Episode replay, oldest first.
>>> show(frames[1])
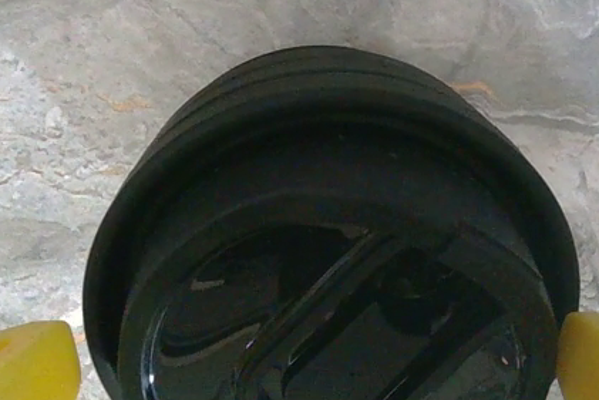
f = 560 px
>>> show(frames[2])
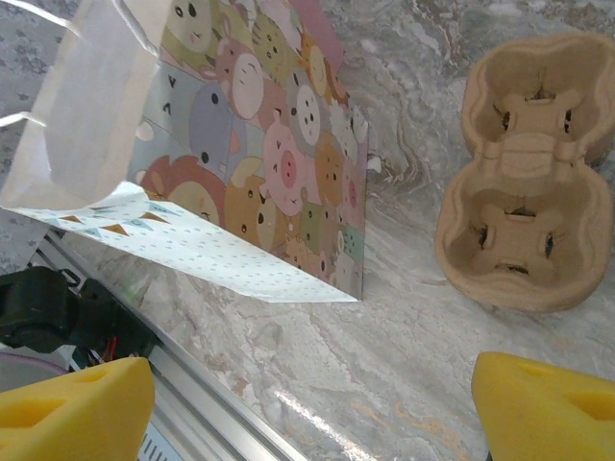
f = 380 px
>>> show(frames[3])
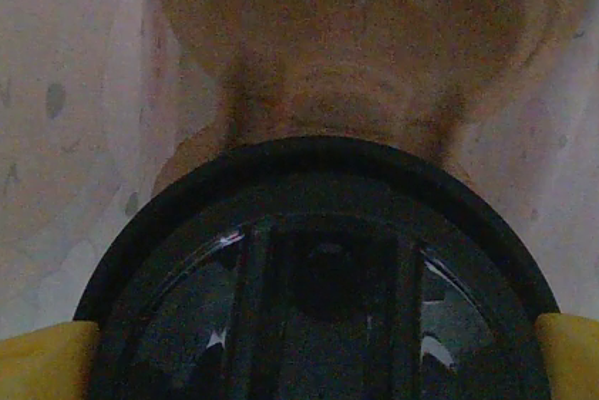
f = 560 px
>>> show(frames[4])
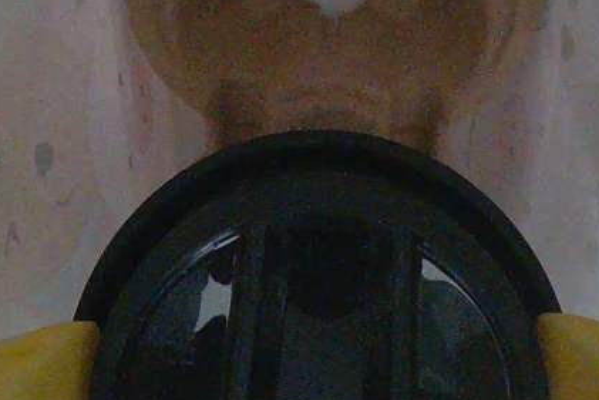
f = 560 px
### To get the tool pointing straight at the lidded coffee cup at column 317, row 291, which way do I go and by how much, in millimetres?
Slide 0 millimetres left and 12 millimetres up.

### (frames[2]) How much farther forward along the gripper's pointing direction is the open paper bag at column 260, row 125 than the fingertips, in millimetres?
171 millimetres in the pointing direction.

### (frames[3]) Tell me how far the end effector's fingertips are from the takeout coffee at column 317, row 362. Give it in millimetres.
The fingertips are 6 millimetres from the takeout coffee at column 317, row 362.

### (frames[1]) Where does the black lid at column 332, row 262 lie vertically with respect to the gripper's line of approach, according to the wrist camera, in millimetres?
20 millimetres up.

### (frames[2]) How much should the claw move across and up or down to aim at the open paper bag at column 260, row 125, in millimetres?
Approximately 31 millimetres left and 32 millimetres up.

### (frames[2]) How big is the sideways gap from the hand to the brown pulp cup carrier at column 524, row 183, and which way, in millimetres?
Around 156 millimetres right.

